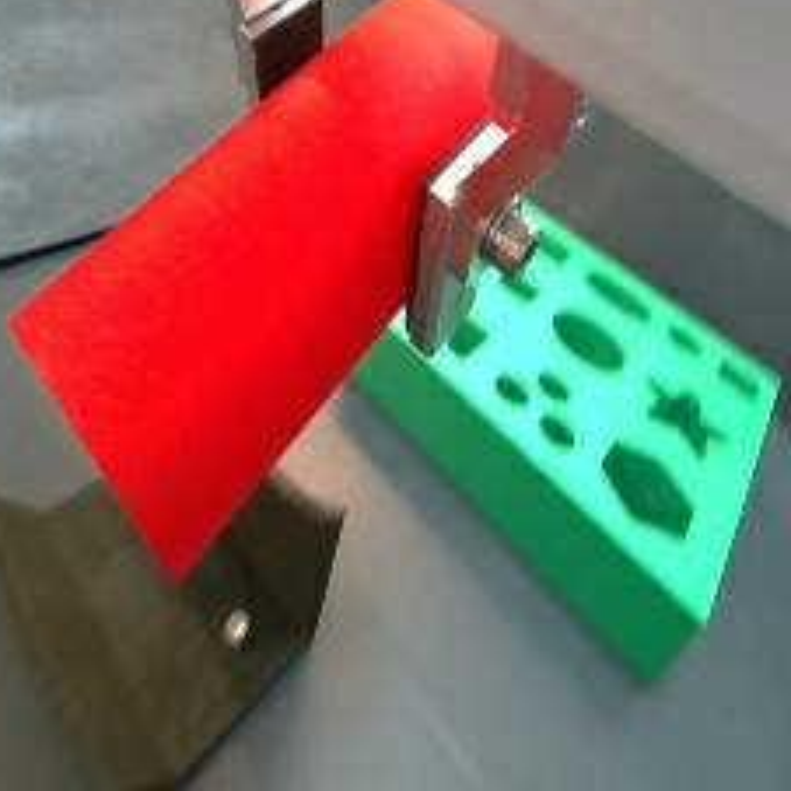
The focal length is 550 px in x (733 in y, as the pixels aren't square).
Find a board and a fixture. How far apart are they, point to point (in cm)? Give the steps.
Board: pixel (614, 386), depth ≈ 35.5 cm
Fixture: pixel (159, 614), depth ≈ 24.9 cm
Gap across the image ≈ 27.3 cm
Depth gap = 35.5 − 24.9 = 10.6 cm
Straight-line distance = √(gap across the image² + depth gap²) = √(27.3² + 10.6²) = 29.3 cm
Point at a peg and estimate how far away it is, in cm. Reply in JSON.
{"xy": [229, 316], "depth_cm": 10.9}
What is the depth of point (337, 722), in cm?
24.4
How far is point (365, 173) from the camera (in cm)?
12.2
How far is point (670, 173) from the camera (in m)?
0.49
